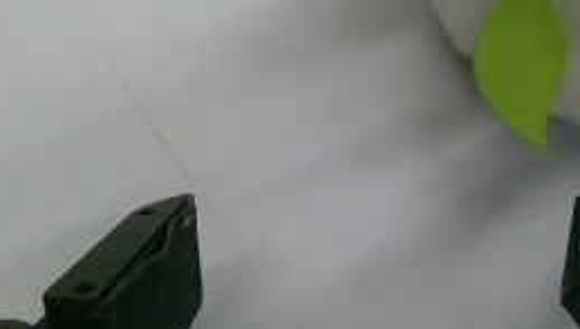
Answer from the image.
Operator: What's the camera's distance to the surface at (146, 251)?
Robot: 7.8 cm
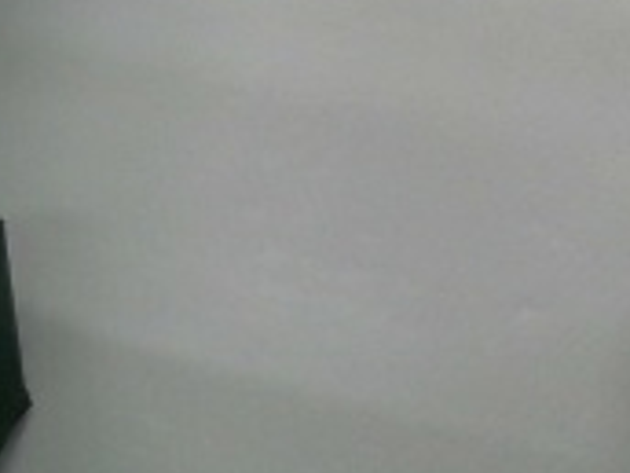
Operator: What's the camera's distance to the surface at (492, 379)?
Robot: 10.4 cm
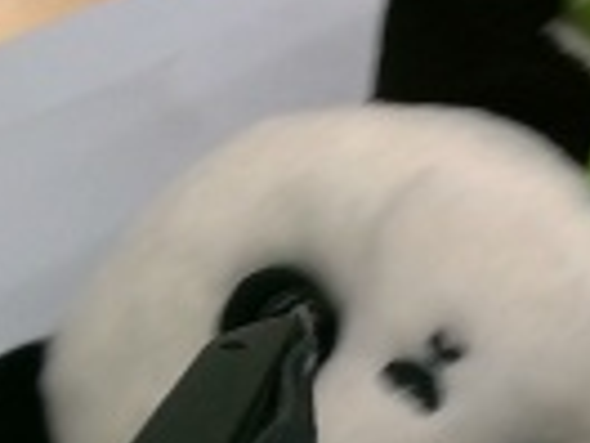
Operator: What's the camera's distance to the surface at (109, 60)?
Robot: 33.2 cm
